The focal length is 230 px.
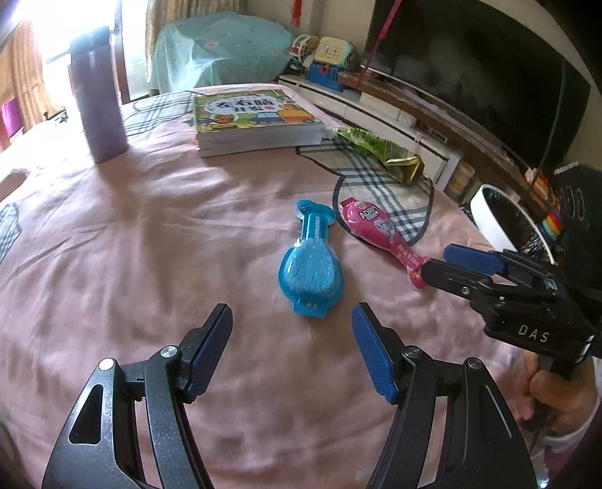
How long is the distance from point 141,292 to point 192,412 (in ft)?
0.289

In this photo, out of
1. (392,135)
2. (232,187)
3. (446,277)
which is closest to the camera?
(446,277)

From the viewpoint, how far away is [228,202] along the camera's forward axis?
0.650 ft

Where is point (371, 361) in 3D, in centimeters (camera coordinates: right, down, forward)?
(3.4, 4.8, 8.5)

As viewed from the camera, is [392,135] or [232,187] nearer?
[232,187]

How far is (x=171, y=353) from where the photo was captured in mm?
71

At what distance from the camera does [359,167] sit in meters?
0.260

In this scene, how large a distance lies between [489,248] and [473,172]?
36.67 inches

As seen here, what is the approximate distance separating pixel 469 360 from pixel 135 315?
186 millimetres

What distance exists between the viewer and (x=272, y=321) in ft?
0.465

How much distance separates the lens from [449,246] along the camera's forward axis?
17.3 centimetres

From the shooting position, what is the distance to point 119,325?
0.395 ft

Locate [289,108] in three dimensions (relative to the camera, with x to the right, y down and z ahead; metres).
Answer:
(0.000, -0.203, 0.296)

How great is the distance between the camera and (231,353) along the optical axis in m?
0.126

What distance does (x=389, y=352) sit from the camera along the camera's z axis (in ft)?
0.246

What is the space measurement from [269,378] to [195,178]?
193 millimetres

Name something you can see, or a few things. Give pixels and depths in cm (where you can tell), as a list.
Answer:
- pink plastic package [380, 235]: 18.3 cm
- white bin [485, 218]: 21.3 cm
- pink tablecloth [169, 233]: 16.9 cm
- blue plastic package [310, 269]: 15.1 cm
- purple flask [100, 98]
- white TV cabinet [380, 113]: 98.1 cm
